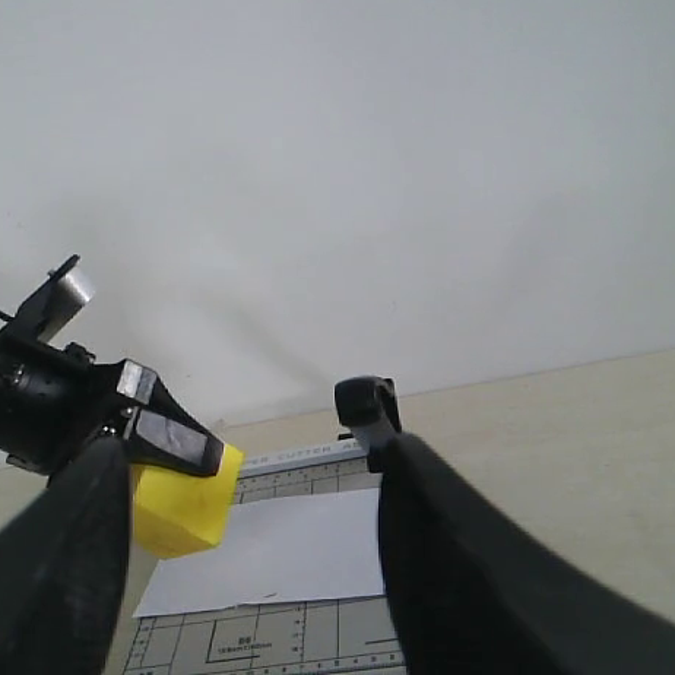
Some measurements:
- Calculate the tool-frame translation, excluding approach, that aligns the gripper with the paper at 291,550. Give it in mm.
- You'd move 27 millimetres to the right and 271 millimetres down.
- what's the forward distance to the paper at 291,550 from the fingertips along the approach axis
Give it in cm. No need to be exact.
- That'd be 31 centimetres.
